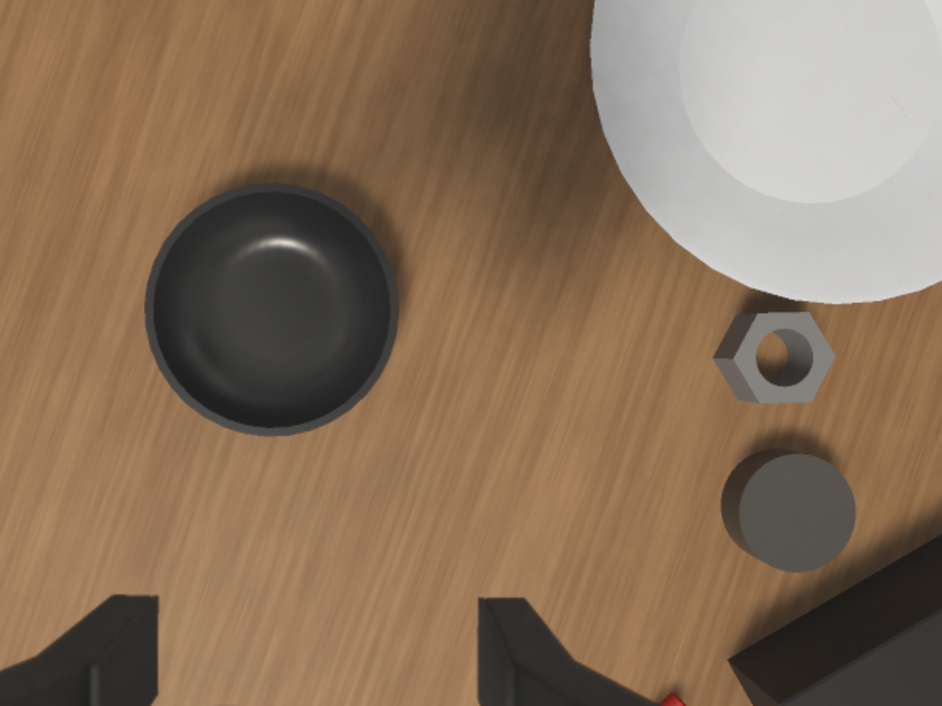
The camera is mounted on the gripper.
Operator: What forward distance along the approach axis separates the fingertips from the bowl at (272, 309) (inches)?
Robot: Looks like 5.6 inches.
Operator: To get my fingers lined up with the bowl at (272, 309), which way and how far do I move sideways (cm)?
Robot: Just about 2.6 centimeters left.
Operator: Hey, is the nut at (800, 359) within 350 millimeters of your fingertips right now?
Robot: yes
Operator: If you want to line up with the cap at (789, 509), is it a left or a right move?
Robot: Right, no doubt.
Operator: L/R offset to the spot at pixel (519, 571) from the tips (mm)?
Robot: Probably 65 millimeters right.
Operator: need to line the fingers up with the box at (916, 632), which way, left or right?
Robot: Right.
